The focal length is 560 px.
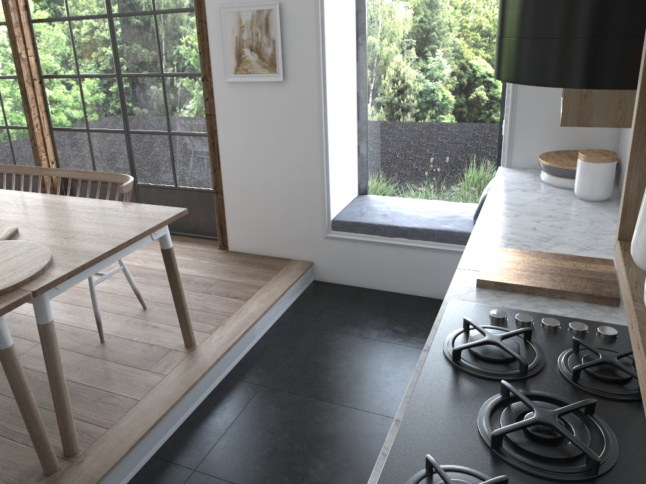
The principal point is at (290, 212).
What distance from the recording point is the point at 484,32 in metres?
3.51

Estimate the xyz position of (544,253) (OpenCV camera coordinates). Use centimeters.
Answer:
(88, 14, 193)

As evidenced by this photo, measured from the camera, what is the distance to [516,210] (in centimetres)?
245

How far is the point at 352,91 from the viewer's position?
388 centimetres

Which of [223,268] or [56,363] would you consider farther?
[223,268]

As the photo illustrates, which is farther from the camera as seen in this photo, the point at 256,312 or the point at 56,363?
the point at 256,312

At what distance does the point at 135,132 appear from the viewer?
4354mm

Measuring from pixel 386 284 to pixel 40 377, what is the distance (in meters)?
2.12

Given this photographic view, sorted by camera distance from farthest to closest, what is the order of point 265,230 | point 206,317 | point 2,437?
point 265,230, point 206,317, point 2,437

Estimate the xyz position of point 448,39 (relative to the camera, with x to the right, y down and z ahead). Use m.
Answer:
(1.02, -1.12, 3.61)

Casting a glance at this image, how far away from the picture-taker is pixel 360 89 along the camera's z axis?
3.95m

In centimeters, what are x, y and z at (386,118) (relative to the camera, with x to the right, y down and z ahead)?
(67, -66, 395)

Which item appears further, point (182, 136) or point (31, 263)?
point (182, 136)

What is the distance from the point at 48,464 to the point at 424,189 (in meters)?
2.88

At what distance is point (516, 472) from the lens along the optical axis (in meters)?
1.06

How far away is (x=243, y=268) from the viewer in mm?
3842

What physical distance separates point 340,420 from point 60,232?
152cm

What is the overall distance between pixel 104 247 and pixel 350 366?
1.42m

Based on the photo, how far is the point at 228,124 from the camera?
381 cm

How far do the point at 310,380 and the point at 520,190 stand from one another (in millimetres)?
1402

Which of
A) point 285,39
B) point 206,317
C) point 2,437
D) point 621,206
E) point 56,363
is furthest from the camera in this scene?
point 285,39

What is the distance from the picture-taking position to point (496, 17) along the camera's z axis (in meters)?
3.45

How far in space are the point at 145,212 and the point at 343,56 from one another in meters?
1.74
